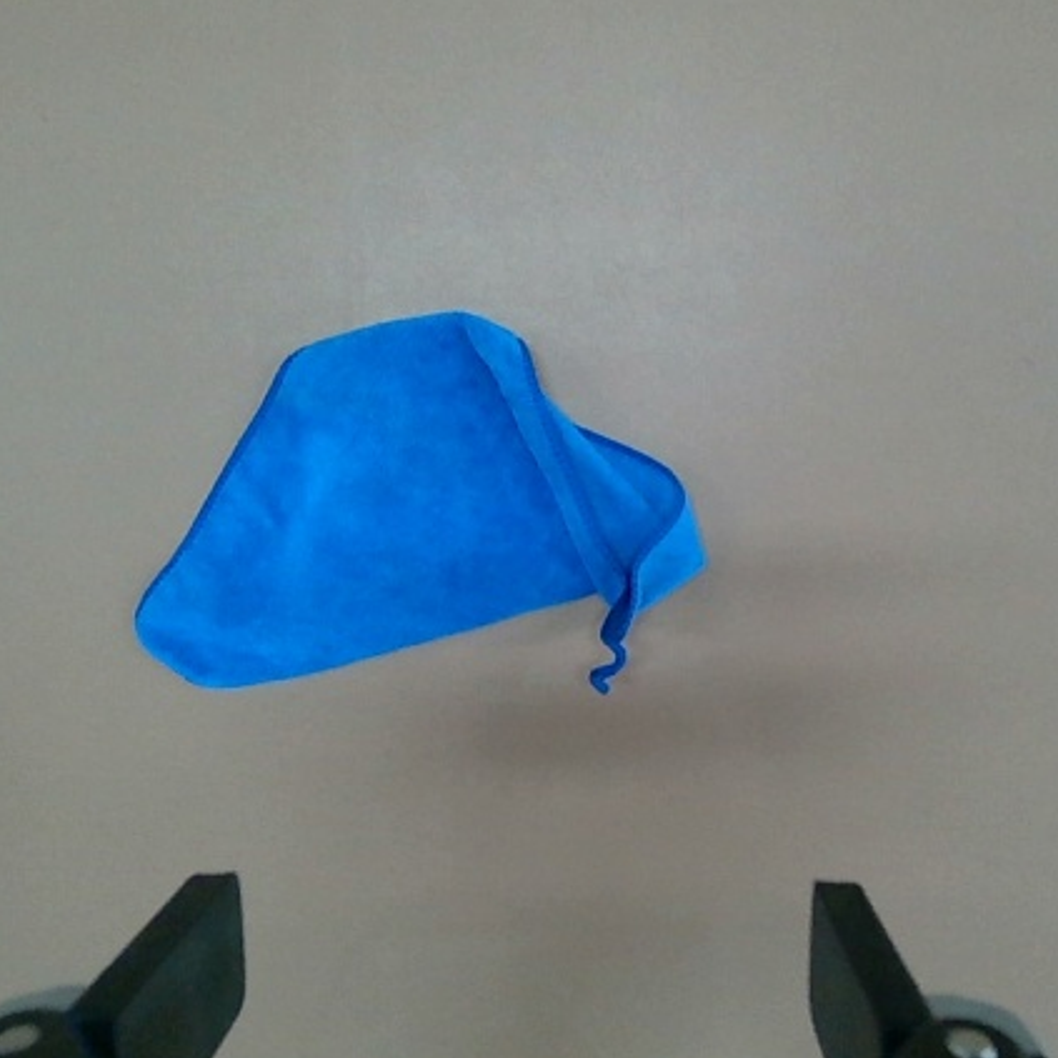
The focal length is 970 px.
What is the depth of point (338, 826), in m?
0.579
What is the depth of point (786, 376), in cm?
54.5
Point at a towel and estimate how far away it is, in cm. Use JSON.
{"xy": [406, 496], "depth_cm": 54.8}
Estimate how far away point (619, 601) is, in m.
0.551
